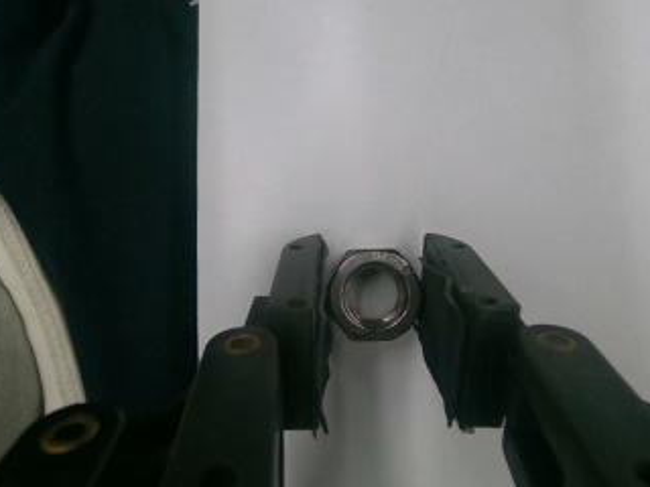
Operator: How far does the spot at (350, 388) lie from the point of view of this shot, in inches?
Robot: The depth is 4.2 inches.
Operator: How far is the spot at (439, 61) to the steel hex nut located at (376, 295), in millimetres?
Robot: Roughly 63 millimetres.
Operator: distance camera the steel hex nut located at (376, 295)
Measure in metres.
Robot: 0.092 metres or so.
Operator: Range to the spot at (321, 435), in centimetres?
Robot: That's 11.0 centimetres.
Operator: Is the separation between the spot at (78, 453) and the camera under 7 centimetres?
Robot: Yep
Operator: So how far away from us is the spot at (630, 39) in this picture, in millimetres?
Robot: Close to 110 millimetres.
